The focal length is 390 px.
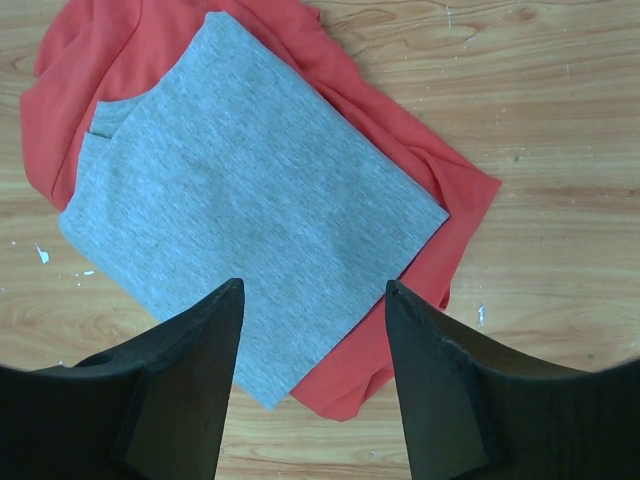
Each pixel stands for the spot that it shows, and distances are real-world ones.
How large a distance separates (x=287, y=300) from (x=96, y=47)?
8.14 inches

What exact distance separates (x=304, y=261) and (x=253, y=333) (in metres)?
0.06

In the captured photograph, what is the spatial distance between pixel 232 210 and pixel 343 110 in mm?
91

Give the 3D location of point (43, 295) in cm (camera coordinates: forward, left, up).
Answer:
(30.7, 21.8, -4.6)

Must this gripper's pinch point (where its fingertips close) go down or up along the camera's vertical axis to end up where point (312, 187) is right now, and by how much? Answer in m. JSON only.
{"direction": "up", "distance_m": 0.049}

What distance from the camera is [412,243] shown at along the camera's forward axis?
0.23 m

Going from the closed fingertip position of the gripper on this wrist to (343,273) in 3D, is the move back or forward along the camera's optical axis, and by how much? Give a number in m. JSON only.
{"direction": "forward", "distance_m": 0.082}

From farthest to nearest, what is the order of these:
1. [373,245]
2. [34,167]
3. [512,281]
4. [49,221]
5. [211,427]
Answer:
[49,221], [34,167], [512,281], [373,245], [211,427]

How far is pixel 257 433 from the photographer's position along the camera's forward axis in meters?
0.29

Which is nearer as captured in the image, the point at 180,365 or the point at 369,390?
the point at 180,365

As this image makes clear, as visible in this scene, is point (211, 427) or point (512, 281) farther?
point (512, 281)

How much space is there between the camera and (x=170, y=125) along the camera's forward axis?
240 millimetres

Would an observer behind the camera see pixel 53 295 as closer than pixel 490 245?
No

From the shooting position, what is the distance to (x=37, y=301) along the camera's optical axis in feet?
1.01

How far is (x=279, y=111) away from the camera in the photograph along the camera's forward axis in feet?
0.75

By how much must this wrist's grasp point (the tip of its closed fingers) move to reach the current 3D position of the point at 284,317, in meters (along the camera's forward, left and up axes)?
(0.096, 0.014, -0.031)

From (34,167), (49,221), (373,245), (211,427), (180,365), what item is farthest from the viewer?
(49,221)

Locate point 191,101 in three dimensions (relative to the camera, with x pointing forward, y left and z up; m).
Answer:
(0.237, 0.077, 0.083)

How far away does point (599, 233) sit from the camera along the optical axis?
0.793 feet

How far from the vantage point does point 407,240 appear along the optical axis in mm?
228

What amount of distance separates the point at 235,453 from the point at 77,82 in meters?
0.28

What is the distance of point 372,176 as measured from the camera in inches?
9.03

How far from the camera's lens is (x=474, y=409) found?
6.6 centimetres

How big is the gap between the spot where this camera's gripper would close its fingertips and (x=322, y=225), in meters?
0.09

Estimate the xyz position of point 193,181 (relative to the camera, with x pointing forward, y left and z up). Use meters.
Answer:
(0.239, 0.076, 0.035)

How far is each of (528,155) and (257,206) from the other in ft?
0.57

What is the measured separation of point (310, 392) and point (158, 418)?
0.19 m
